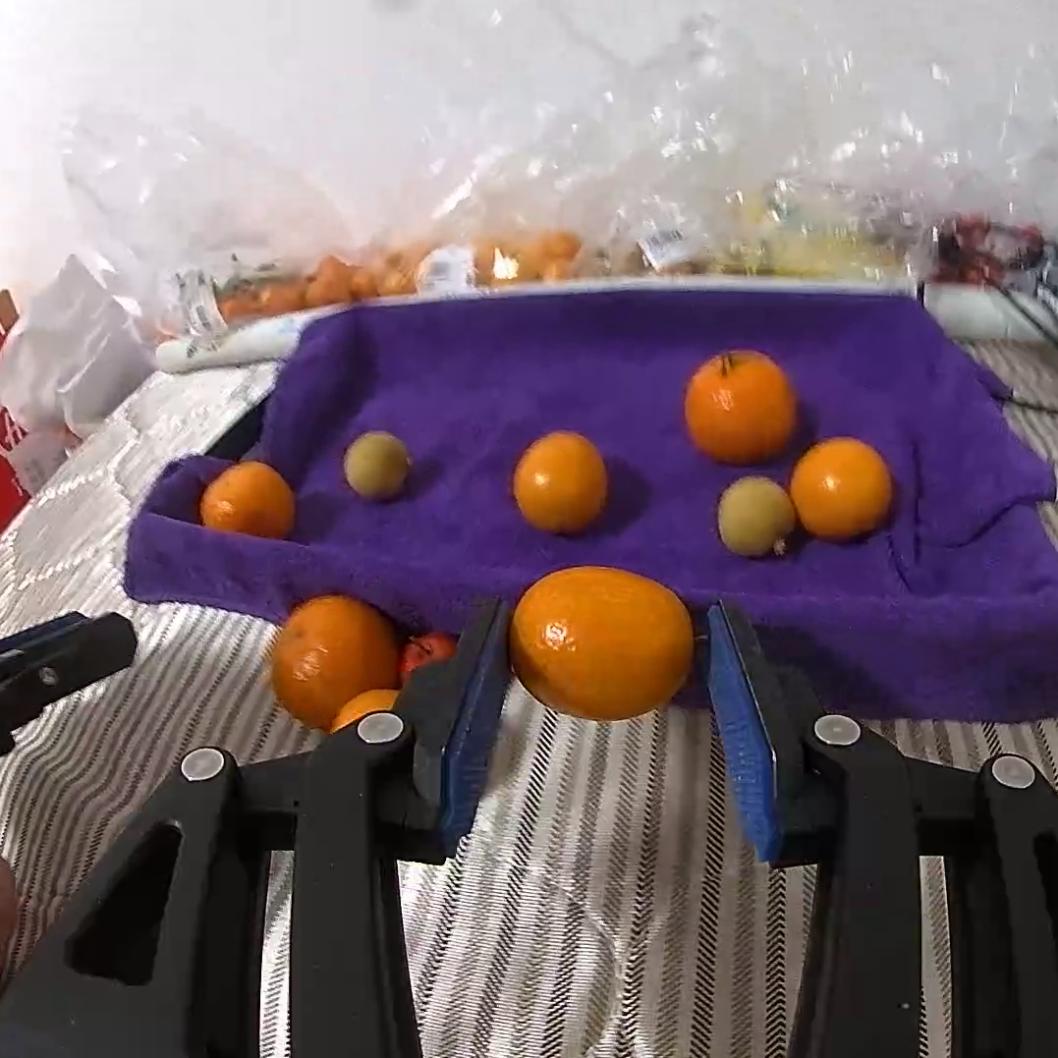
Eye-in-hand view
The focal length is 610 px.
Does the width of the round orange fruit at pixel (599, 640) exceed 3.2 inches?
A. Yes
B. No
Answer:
B
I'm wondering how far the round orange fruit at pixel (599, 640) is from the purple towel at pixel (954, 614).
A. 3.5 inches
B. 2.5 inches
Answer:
A
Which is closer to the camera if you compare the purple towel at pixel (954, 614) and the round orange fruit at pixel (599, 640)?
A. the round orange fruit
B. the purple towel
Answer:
A
